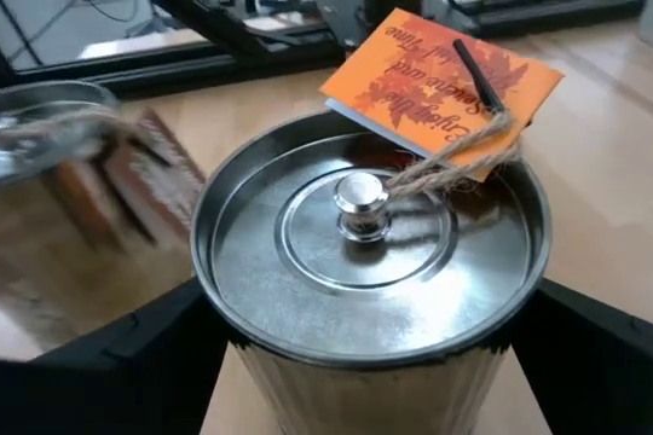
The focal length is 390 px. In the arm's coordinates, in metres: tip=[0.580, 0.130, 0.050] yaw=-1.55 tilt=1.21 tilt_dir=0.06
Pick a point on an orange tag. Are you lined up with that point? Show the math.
Orange tag: pixel (440, 79)
Going straight down, the gripper lands at: (372, 281)
Error right in the picture ≈ 0.024 m
Error up in the picture ≈ 0.034 m
Picture right, in the arm's axes = (cos(yaw), sin(yaw)) = (cos(-1.55), sin(-1.55)) = (0.021, -1.000)
Picture up, in the arm's axes = (-sin(yaw), cos(yaw)) = (1.000, 0.021)
Move = error right × picture right + error up × picture up = 0.024 × (0.021, -1.000) + 0.034 × (1.000, 0.021) = (0.035, -0.023) m
Target = tip + move = (0.580, 0.130) + (0.035, -0.023) = (0.615, 0.107) m
Length of the move = √(0.035² + (-0.023)²) = 0.042 m
Lined up (within 0.02 m)? 0.042 ≥ 0.02, so no
